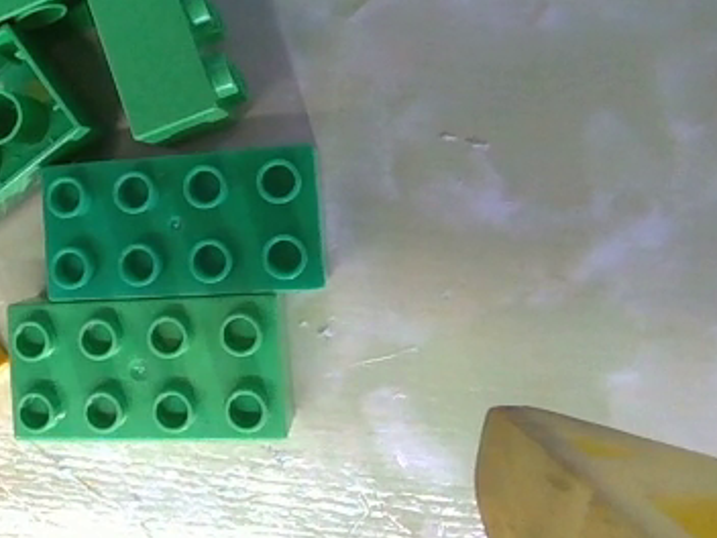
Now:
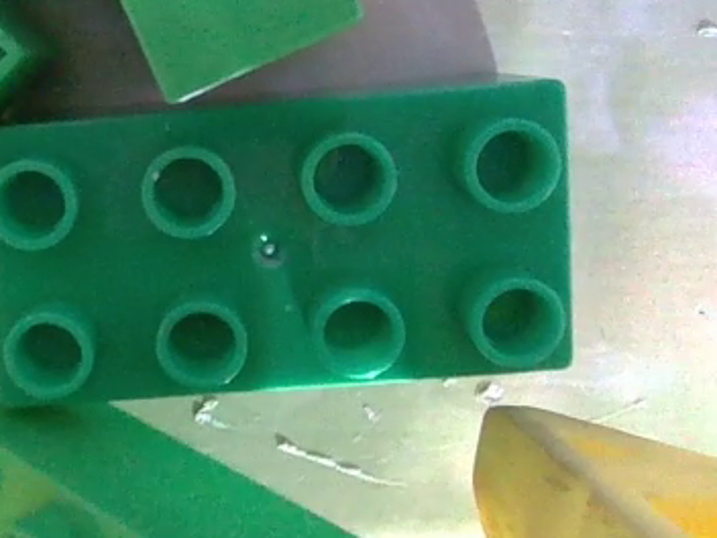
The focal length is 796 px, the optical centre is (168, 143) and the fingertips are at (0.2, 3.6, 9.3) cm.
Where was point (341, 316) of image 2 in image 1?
[203, 254]
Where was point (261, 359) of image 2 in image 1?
[166, 274]
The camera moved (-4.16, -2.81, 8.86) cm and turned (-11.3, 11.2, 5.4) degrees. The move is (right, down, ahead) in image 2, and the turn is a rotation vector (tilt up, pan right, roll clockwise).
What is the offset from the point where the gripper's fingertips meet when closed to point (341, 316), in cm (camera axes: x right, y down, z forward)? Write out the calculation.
In image 1: (203, 254)
Lens distortion: small
Corrected for the turn = (203, 254) rotated by (11.3, -11.2, -5.4) degrees = (49, 100)
Parallax in x = 49 - 341 = -292 px
Pixels from centre = 49 - 168 = -119 px
Depth = (focal length * move right - pixels from centre * move ahead) / parallax = (796 * (-4.16) - (-119) * 8.86) / (-292) = (-3311.36 - (-1054.34)) / (-292) = -2257.02 / (-292) = 7.7 cm
Right of the camera = (x - centre x) * depth / focal length = (341 - 168) * 7.7 / 796 = 1.7 cm
Down from the camera = (y - centre y) * depth / focal length = (316 - 143) * 7.7 / 796 = 1.7 cm
From the fingertips = (right, down, depth) - fingertips = (1.7, 1.7, 7.7) - (0.2, 3.6, 9.3) = (1.5, -1.9, -1.6) cm
Would the fingertips close on that exact spot? no
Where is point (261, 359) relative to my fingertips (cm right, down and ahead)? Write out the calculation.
In image 1: (166, 274)
Lens distortion: small
Corrected for the turn = (166, 274) rotated by (11.3, -11.2, -5.4) degrees = (14, 124)
Parallax in x = 14 - 261 = -247 px
Pixels from centre = 14 - 168 = -154 px
Depth = (focal length * move right - pixels from centre * move ahead) / parallax = (796 * (-4.16) - (-154) * 8.86) / (-247) = (-3311.36 - (-1364.44)) / (-247) = -1946.92 / (-247) = 7.9 cm
Right of the camera = (x - centre x) * depth / focal length = (261 - 168) * 7.9 / 796 = 0.9 cm
Down from the camera = (y - centre y) * depth / focal length = (359 - 143) * 7.9 / 796 = 2.1 cm
From the fingertips = (right, down, depth) - fingertips = (0.9, 2.1, 7.9) - (0.2, 3.6, 9.3) = (0.7, -1.5, -1.4) cm
Would the fingertips close on that exact spot? no
